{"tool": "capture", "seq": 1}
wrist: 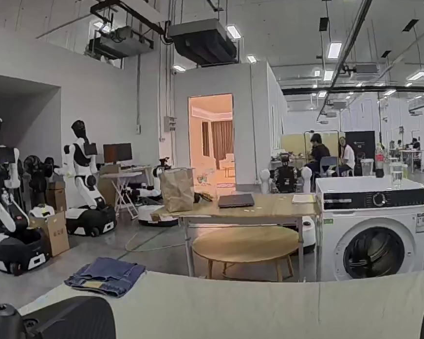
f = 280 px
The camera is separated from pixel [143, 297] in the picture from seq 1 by 92 cm.
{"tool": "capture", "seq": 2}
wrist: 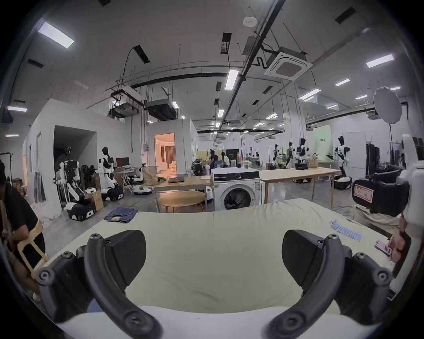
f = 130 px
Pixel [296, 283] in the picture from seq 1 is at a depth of 95 cm.
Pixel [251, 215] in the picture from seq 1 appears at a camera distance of 147 cm.
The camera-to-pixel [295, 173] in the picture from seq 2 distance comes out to 172 cm.
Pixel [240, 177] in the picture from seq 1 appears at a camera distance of 644 cm.
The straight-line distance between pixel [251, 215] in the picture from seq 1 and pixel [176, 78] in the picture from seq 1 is 578 cm.
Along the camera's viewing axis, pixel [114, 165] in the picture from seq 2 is 424 cm out.
